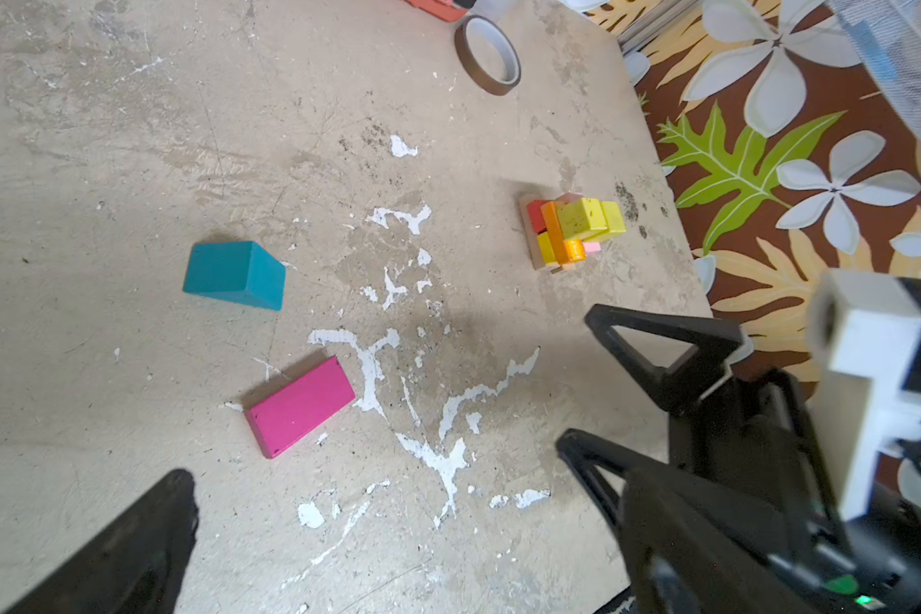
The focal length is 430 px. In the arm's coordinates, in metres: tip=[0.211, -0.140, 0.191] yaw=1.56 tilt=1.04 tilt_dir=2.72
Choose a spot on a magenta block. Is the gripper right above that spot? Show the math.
Magenta block: at (284, 419)
Spot straight below the gripper: (213, 487)
Gap right in the picture ≈ 0.030 m
Gap up in the picture ≈ 0.032 m
Picture right, in the arm's axes = (cos(yaw), sin(yaw)) = (cos(1.56), sin(1.56)) = (0.011, 1.000)
Picture up, in the arm's axes = (-sin(yaw), cos(yaw)) = (-1.000, 0.011)
Move = gap right * picture right + gap up * picture up = 0.030 * (0.011, 1.000) + 0.032 * (-1.000, 0.011) = (-0.032, 0.030) m
Goal = tip + move = (0.211, -0.140) + (-0.032, 0.030) = (0.179, -0.110) m
Length of the move = sqrt((-0.032)^2 + 0.030^2) = 0.044 m
Lined up (within 0.02 m)? 0.044 >= 0.02, so no
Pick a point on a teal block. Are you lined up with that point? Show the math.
Teal block: at (237, 271)
Spot straight below the gripper: (213, 487)
Gap right in the picture ≈ -0.011 m, after correcting for the viewing angle (in raw pixels, the point is right of the landing spot)
Gap up in the picture ≈ 0.104 m
Picture right, in the arm's axes = (cos(yaw), sin(yaw)) = (cos(1.56), sin(1.56)) = (0.011, 1.000)
Picture up, in the arm's axes = (-sin(yaw), cos(yaw)) = (-1.000, 0.011)
Move = gap right * picture right + gap up * picture up = -0.011 * (0.011, 1.000) + 0.104 * (-1.000, 0.011) = (-0.104, -0.010) m
Goal = tip + move = (0.211, -0.140) + (-0.104, -0.010) = (0.107, -0.150) m
Length of the move = sqrt((-0.104)^2 + (-0.010)^2) = 0.104 m
Lined up (within 0.02 m)? 0.104 >= 0.02, so no
